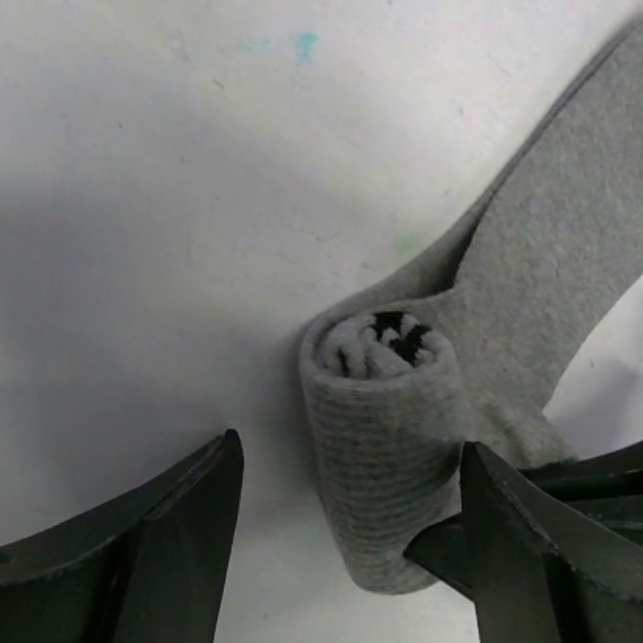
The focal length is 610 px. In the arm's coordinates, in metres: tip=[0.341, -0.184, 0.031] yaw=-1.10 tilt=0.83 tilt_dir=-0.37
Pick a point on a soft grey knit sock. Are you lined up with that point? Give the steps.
Soft grey knit sock: pixel (451, 352)
Spot straight below the gripper: (347, 450)
Offset right in the image ~ 0.028 m
Offset up in the image ~ 0.022 m
Image right, in the arm's axes = (cos(yaw), sin(yaw)) = (cos(-1.10), sin(-1.10)) = (0.454, -0.891)
Image up, in the arm's axes = (-sin(yaw), cos(yaw)) = (0.891, 0.454)
Move = offset right * image right + offset up * image up = 0.028 * (0.454, -0.891) + 0.022 * (0.891, 0.454) = (0.032, -0.015) m
Goal = tip + move = (0.341, -0.184) + (0.032, -0.015) = (0.373, -0.199) m
Length of the move = sqrt(0.032**2 + (-0.015)**2) = 0.035 m
Lined up (within 0.02 m)? 0.035 >= 0.02, so no
